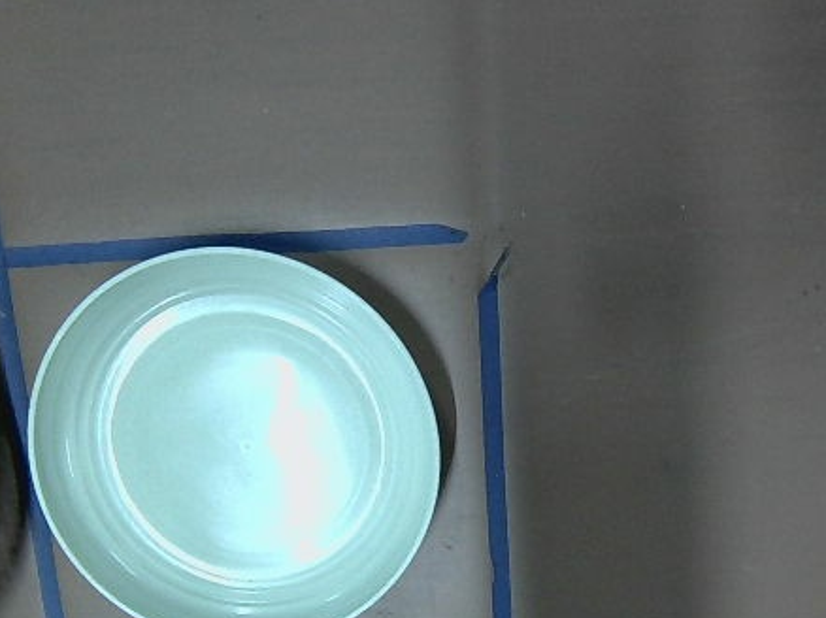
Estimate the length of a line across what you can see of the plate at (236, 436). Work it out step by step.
Physical span: about 19.5 cm
Edge pixels: (29, 447), (438, 447)
Apparent span = 438 - 29 = 409 px
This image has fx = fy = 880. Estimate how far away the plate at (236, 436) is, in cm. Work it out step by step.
Distance = focal length * physical span / apparent span = 880 * 19.5 / 409 = 42.0 cm
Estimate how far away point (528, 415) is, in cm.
44.3
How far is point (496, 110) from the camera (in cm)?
40.7
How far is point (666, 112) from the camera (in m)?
0.407
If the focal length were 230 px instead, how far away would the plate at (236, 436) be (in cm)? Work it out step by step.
Distance = focal length * physical span / apparent span = 230 * 19.5 / 409 = 11.0 cm
